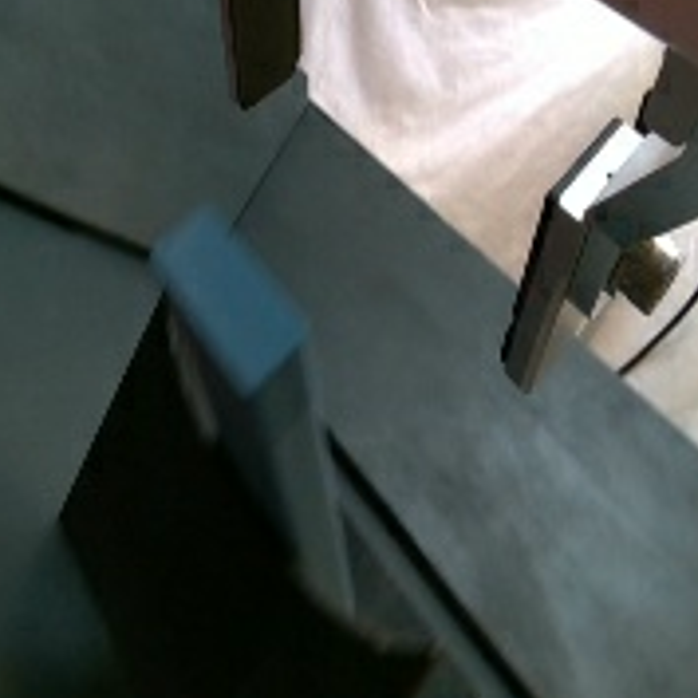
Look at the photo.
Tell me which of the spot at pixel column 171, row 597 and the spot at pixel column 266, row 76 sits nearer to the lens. The spot at pixel column 266, row 76.
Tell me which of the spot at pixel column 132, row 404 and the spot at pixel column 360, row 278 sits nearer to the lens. The spot at pixel column 132, row 404.
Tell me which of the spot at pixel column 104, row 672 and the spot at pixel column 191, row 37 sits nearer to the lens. The spot at pixel column 104, row 672.
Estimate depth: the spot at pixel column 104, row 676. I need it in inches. Approx. 7.2 inches.
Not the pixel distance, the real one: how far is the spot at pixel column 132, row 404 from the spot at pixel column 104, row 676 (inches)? Approx. 2.4 inches.
